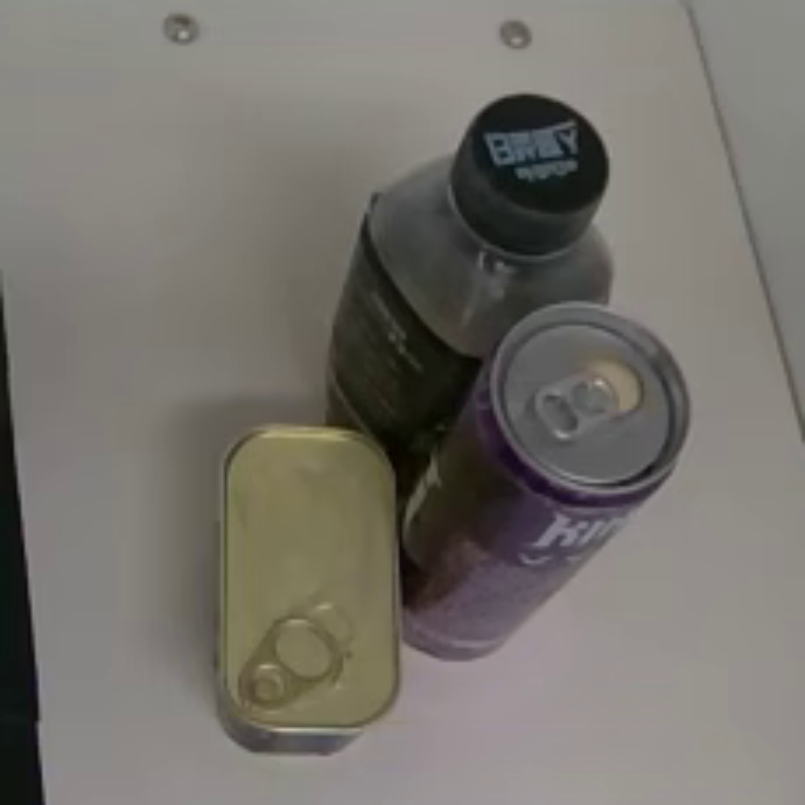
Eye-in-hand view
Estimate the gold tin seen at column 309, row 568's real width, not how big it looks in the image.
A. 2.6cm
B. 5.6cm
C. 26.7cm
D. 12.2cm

B.

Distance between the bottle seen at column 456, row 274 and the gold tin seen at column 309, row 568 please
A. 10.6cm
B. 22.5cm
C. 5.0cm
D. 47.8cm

A.

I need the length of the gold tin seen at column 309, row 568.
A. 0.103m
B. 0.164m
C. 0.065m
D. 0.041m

A.

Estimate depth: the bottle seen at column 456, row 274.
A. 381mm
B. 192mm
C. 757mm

A.

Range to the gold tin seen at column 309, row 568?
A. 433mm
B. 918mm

A.

